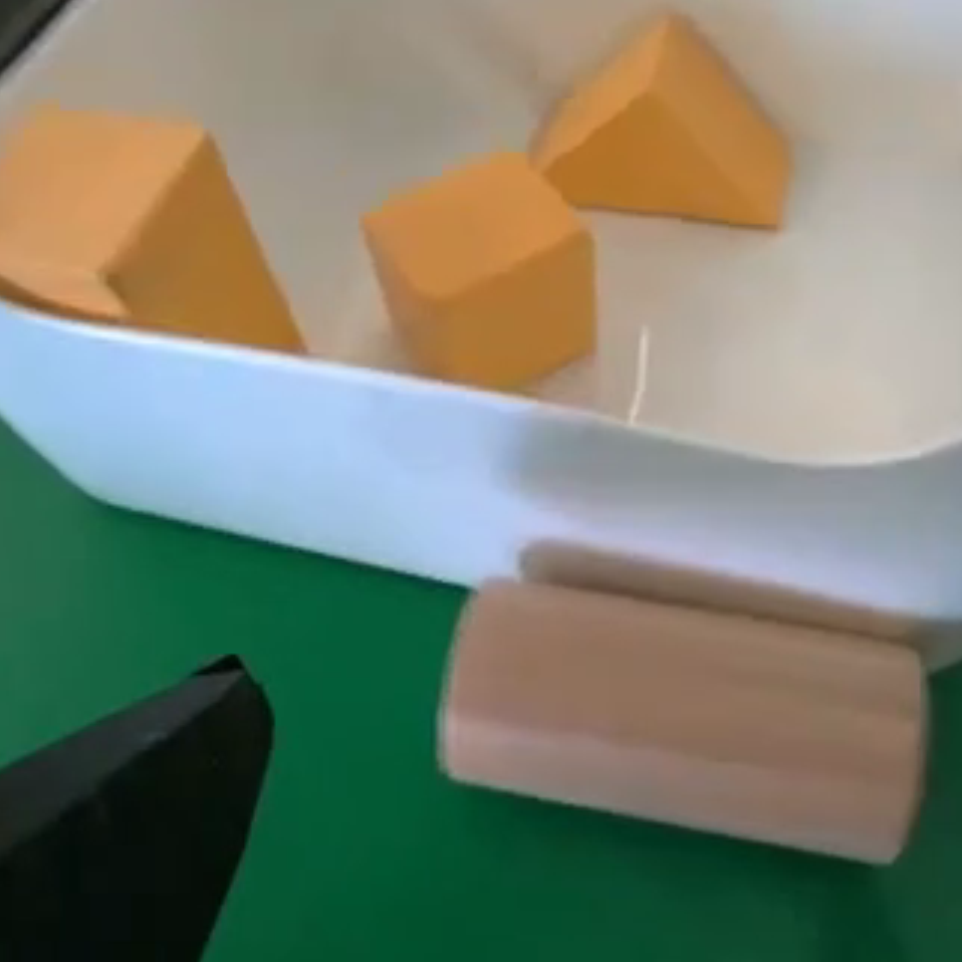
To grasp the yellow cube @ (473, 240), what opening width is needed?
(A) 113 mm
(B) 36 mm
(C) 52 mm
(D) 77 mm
B
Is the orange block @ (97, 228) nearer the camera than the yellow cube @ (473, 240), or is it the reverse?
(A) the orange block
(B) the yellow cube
A
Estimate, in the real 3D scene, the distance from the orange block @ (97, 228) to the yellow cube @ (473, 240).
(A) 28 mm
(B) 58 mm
B
